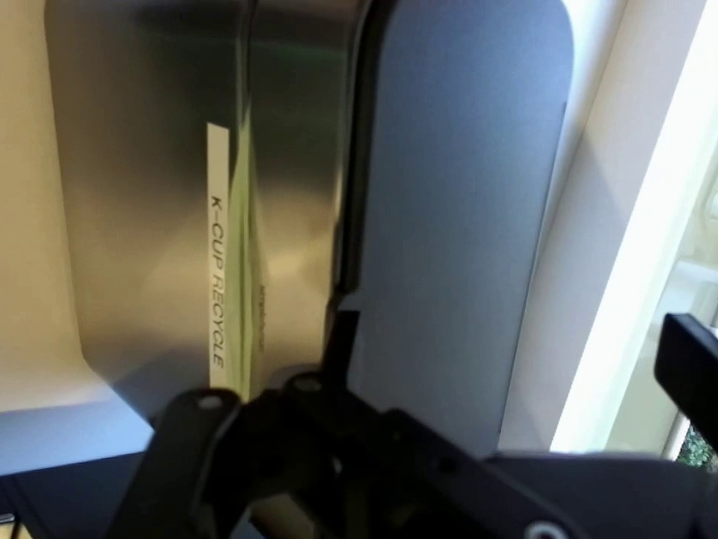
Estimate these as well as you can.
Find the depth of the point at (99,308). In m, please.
0.303 metres
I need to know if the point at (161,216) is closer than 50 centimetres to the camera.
yes
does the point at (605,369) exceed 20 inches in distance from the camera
yes
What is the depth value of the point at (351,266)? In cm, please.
15.9 centimetres
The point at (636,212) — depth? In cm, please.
70.6 centimetres
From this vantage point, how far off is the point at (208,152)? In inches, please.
7.7 inches
